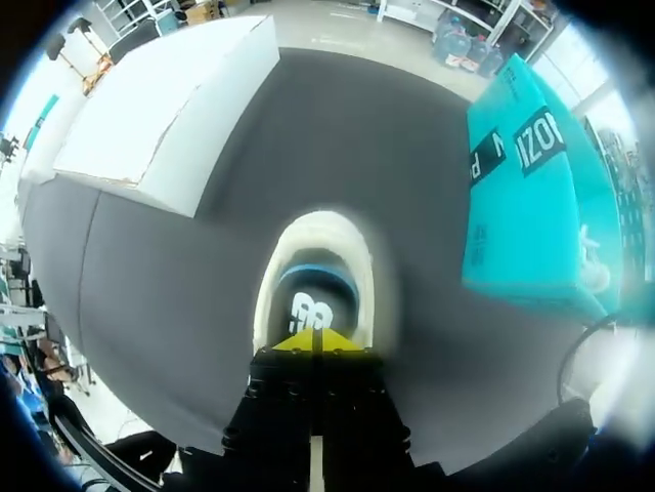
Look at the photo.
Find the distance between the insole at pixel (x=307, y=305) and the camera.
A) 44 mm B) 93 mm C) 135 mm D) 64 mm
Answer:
C
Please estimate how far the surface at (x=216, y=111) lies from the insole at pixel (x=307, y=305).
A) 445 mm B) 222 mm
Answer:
B
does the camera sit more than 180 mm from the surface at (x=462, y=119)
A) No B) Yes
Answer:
B
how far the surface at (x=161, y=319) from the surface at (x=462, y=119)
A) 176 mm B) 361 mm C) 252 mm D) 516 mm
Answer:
D
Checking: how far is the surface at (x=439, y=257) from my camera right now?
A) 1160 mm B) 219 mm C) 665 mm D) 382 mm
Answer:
B
